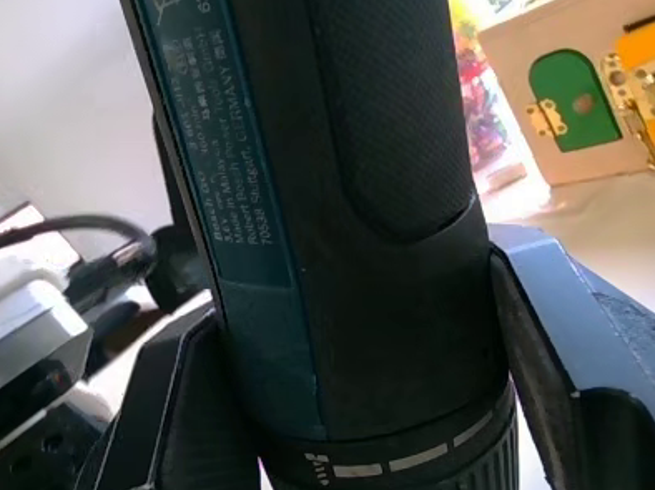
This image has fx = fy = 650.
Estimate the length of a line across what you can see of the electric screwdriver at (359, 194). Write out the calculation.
Actual size: about 3.3 cm
Edge pixels: (194, 222), (471, 176)
Apparent size = sqrt((471 - 194)^2 + (222 - 176)^2) = 281 px
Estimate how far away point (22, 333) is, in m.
0.147
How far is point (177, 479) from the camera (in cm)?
6.4
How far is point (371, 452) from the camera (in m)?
0.079
